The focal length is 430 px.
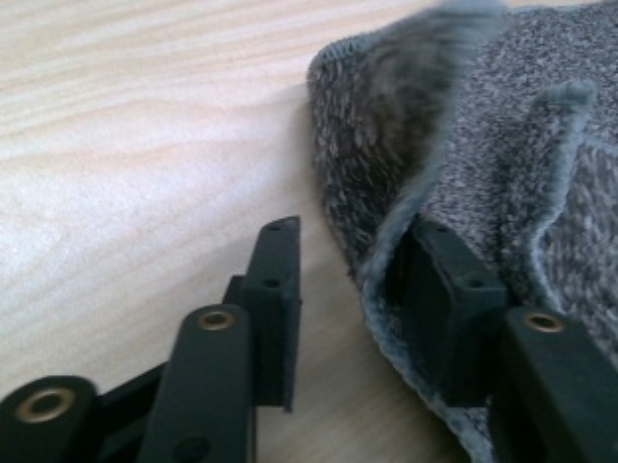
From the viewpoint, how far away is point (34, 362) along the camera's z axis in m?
0.095

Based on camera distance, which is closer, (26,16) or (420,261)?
(420,261)

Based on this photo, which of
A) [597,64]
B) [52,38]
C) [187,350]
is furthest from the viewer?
[597,64]

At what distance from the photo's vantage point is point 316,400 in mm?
106

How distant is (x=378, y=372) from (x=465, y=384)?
4.0 centimetres

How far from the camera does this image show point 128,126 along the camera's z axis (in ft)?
0.409

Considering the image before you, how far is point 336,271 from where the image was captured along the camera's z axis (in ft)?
0.375

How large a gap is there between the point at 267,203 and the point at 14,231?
0.064m

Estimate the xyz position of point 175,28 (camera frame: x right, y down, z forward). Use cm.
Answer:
(-4.5, -6.8, 14.4)

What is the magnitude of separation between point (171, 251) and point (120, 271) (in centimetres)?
1.3

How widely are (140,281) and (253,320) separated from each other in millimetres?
47

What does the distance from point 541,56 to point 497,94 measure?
3.7 centimetres

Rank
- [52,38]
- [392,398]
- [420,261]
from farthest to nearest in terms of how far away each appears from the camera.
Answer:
[52,38] → [392,398] → [420,261]

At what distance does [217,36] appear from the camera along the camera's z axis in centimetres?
14.7

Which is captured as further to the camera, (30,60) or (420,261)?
(30,60)

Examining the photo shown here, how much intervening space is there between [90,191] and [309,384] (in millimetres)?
76

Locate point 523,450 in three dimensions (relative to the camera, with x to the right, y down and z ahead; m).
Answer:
(0.032, 0.032, 0.062)

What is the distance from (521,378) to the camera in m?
0.061

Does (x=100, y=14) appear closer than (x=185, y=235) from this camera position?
No

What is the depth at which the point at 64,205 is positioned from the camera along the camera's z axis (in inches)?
4.36

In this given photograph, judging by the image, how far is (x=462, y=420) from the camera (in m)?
0.088

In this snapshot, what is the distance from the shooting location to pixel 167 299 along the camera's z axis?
0.108 meters

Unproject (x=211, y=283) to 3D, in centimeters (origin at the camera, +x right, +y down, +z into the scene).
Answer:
(-2.5, 1.3, 11.2)
